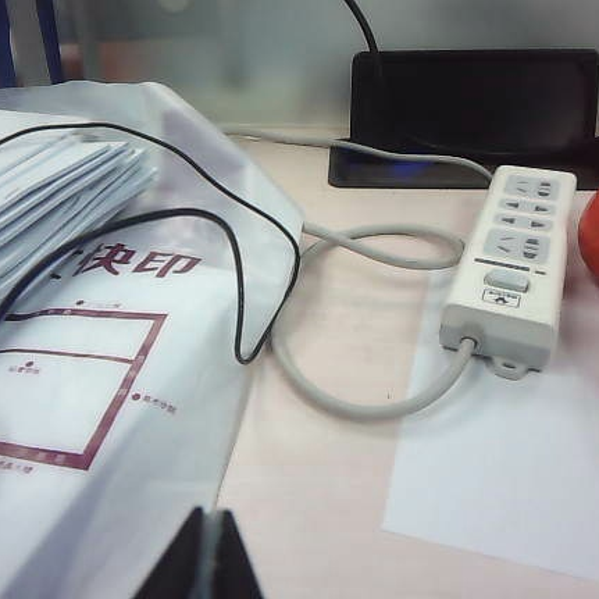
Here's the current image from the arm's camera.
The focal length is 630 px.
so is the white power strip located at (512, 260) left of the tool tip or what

no

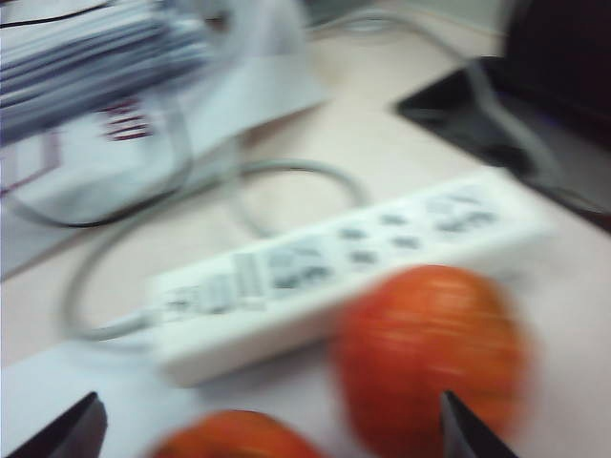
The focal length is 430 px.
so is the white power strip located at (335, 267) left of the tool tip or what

no

